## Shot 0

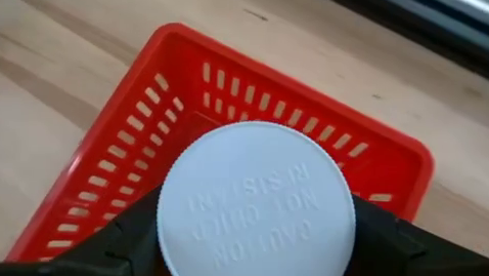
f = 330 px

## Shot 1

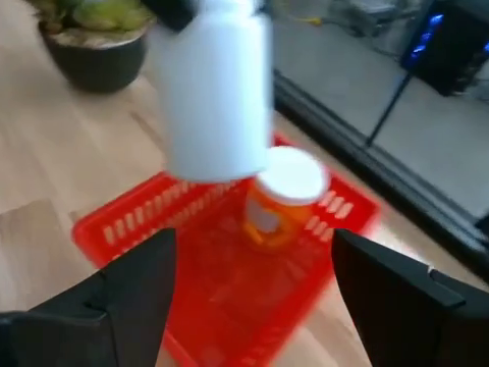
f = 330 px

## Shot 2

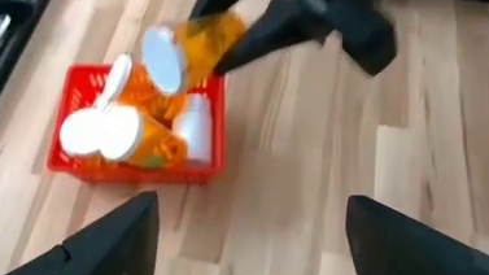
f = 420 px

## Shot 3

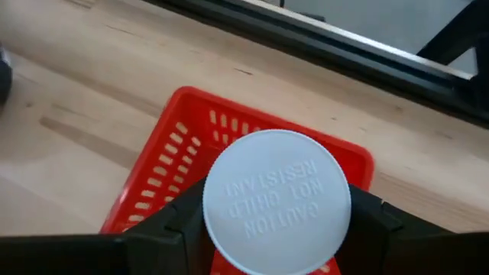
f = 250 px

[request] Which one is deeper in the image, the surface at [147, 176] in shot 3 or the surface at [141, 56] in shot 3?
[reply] surface at [141, 56] in shot 3
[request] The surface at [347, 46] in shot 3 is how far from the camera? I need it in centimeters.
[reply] 19.4
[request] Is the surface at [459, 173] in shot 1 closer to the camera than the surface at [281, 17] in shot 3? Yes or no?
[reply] No
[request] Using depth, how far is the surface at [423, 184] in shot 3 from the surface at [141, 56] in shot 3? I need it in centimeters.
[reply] 24.3
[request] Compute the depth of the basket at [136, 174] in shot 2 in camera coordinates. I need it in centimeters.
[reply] 38.3
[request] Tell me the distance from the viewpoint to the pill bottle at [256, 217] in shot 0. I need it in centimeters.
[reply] 7.4
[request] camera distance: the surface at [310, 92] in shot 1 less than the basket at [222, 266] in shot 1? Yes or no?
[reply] No
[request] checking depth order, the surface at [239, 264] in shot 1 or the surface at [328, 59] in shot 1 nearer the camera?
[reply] surface at [239, 264] in shot 1
